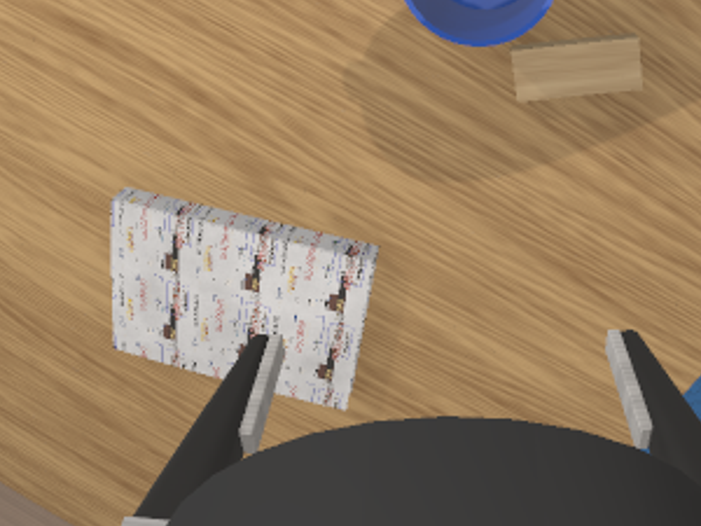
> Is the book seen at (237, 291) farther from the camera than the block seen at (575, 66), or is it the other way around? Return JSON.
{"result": "book"}
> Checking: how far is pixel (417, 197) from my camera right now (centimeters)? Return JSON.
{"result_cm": 51.7}
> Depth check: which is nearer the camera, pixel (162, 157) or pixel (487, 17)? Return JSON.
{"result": "pixel (487, 17)"}
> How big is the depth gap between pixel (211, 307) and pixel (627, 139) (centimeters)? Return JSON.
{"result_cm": 9.9}
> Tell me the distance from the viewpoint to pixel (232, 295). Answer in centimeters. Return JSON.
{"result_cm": 55.6}
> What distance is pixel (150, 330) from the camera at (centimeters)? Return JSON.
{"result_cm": 58.9}
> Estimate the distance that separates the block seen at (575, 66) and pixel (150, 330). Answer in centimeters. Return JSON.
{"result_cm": 38.4}
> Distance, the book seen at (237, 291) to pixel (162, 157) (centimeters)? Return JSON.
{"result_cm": 11.5}
